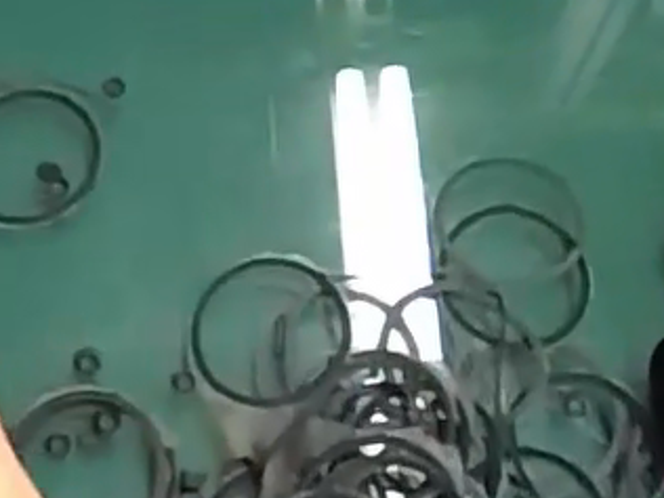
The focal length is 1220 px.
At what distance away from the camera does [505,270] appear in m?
0.27

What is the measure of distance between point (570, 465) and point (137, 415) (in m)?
0.09

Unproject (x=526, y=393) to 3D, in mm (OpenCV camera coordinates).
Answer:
(41, 30, 262)

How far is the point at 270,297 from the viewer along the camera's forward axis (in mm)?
270

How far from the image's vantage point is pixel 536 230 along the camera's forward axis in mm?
275

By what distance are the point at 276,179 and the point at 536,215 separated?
0.06 metres

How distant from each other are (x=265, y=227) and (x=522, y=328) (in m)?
0.06

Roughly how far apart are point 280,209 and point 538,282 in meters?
0.06

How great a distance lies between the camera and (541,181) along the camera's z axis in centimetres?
28.1

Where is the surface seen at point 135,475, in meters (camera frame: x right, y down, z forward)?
(-0.040, 0.046, 0.254)

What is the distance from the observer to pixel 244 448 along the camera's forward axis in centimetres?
25.4

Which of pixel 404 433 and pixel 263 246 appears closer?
pixel 404 433

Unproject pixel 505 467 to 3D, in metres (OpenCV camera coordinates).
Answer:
(0.035, 0.044, 0.255)

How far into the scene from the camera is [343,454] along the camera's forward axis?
0.808 feet

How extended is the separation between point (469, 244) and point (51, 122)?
0.334ft

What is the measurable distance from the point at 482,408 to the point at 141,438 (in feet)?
0.23

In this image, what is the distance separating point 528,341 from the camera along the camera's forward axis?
267 mm

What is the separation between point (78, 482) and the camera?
250mm

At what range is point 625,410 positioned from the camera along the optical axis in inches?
10.43
